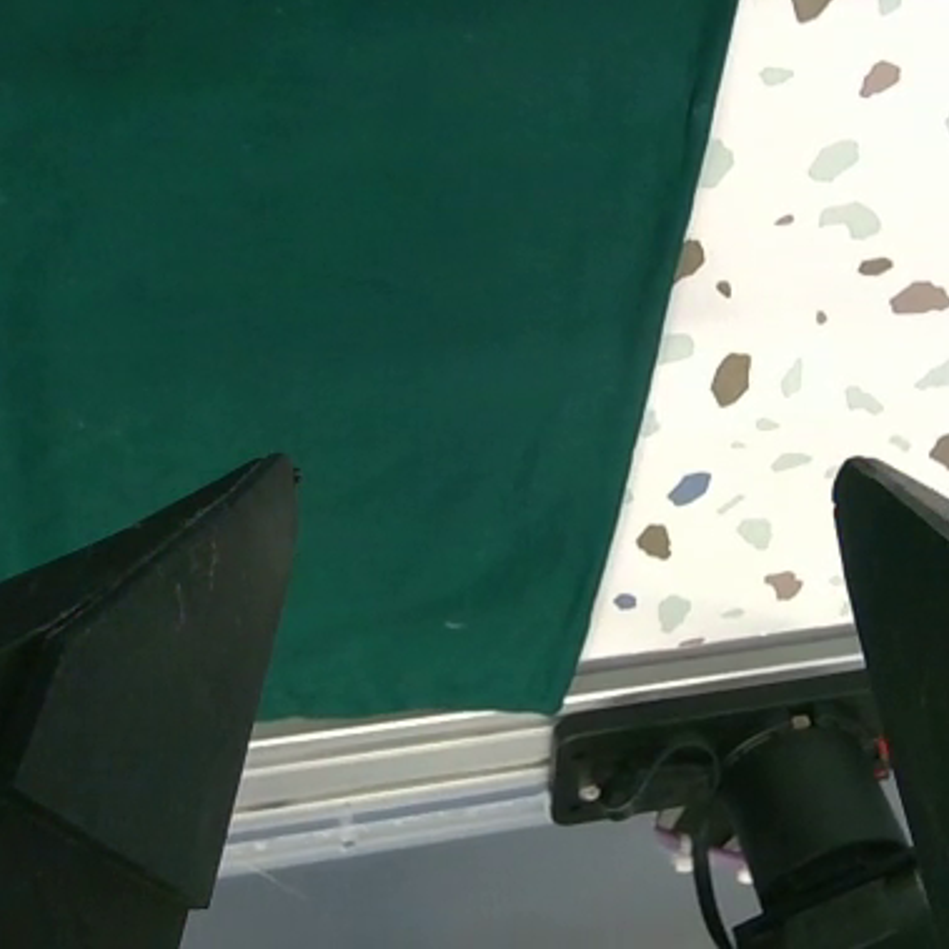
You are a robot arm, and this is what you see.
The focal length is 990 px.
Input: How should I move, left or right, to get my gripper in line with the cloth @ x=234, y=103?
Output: left
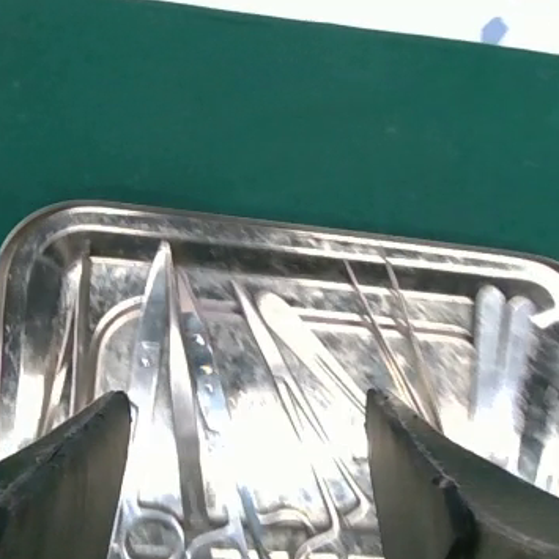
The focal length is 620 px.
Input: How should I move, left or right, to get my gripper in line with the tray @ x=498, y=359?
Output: right
